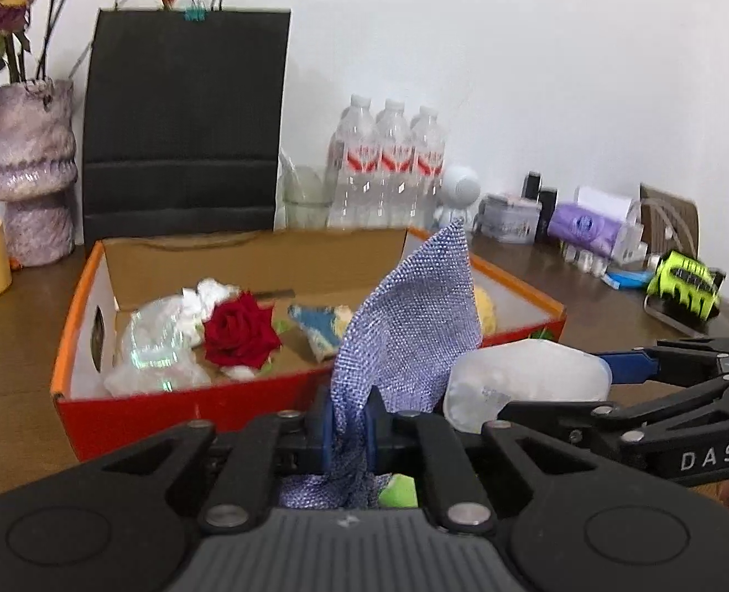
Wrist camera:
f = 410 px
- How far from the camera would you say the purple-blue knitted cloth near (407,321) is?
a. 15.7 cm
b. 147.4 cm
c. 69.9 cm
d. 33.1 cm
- a
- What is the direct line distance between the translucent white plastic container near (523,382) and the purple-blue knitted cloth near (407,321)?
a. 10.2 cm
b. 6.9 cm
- b
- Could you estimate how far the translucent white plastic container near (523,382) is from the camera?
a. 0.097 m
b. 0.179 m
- b
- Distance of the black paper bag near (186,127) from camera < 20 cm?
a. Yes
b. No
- b
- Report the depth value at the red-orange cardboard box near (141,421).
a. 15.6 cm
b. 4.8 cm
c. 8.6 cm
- a
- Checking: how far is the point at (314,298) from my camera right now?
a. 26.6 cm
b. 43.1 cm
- b
